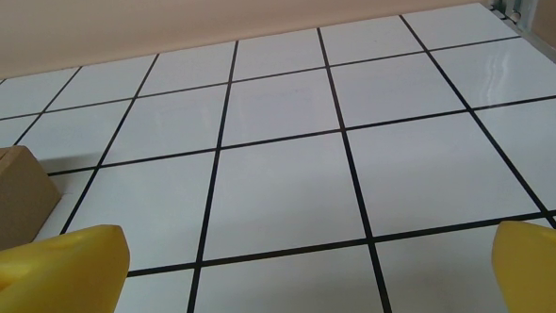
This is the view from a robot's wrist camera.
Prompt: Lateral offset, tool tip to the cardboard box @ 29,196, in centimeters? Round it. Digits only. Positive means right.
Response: -18

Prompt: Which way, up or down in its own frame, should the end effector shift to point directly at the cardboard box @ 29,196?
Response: down

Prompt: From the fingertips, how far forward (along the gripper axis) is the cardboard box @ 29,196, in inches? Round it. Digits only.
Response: 5

